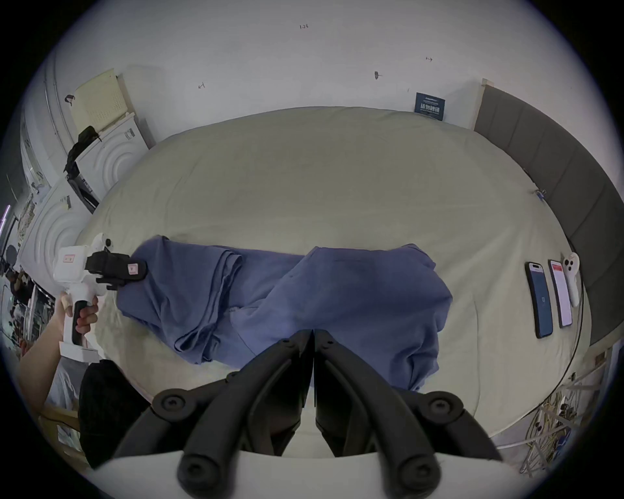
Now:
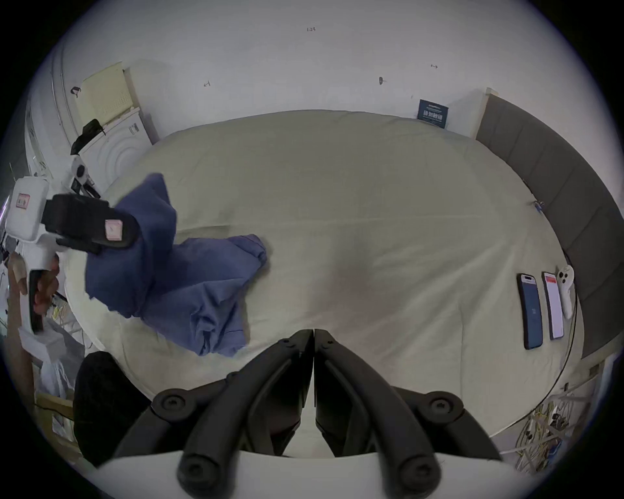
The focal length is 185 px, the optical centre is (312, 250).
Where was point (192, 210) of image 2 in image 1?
[190, 211]
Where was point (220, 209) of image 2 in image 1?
[218, 209]
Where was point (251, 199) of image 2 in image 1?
[250, 197]
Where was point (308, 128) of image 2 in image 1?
[305, 124]
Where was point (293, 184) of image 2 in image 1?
[293, 180]
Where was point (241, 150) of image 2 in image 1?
[239, 150]
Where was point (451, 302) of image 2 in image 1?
[463, 293]
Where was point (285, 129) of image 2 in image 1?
[282, 127]
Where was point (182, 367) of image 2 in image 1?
[185, 374]
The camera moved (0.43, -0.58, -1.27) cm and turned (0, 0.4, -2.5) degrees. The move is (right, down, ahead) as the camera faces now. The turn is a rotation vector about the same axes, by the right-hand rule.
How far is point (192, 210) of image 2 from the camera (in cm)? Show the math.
Match in image 1: (190, 211)
Lens distortion: too large to triangulate
Depth ≈ 33.8 cm
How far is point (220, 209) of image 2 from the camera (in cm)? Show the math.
Match in image 1: (218, 209)
Lens distortion: too large to triangulate
Depth ≈ 32.9 cm
